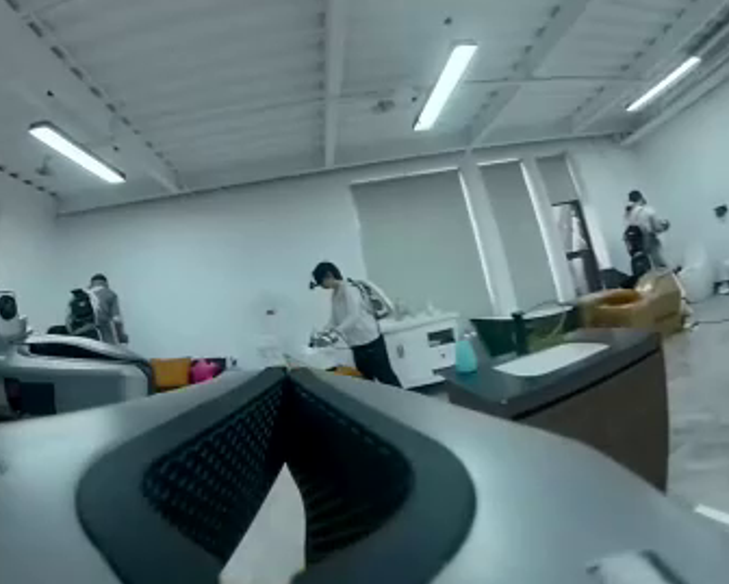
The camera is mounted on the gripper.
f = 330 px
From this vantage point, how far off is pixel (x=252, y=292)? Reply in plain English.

Maybe 11.7 ft.

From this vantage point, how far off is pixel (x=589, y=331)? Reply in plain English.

Maybe 5.1 ft.

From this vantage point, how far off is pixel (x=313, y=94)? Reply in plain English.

Maybe 7.9 ft.

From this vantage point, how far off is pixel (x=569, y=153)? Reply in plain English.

Maybe 13.7 ft.

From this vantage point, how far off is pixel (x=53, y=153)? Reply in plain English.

Maybe 6.9 ft.

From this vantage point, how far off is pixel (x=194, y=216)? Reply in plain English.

Maybe 11.4 ft.

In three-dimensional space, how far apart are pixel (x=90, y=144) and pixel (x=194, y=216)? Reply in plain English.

Roughly 4.8 ft in a straight line.

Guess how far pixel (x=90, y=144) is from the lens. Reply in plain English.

Depth: 7.2 ft.

